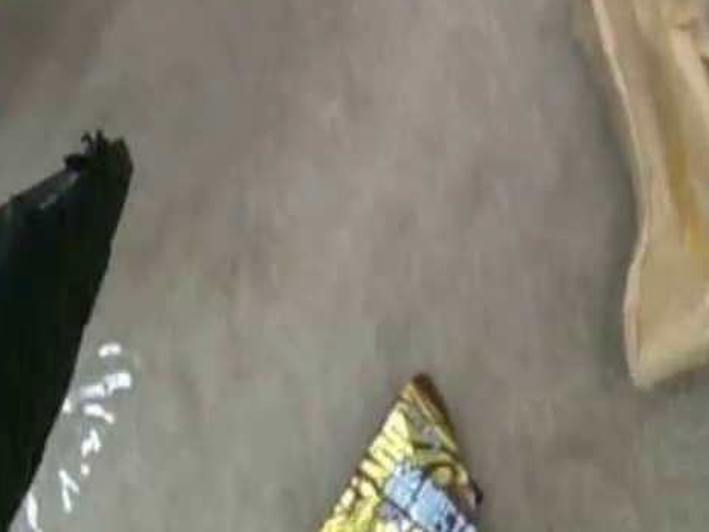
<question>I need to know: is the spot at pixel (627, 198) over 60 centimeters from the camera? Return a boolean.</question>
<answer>false</answer>
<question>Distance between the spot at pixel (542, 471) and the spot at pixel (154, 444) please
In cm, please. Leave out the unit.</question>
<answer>21.0</answer>
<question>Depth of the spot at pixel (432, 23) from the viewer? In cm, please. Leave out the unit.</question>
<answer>44.1</answer>
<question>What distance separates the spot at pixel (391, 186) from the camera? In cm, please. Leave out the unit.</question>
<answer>42.1</answer>
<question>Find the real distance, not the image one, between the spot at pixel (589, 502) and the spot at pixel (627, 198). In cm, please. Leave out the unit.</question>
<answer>11.6</answer>
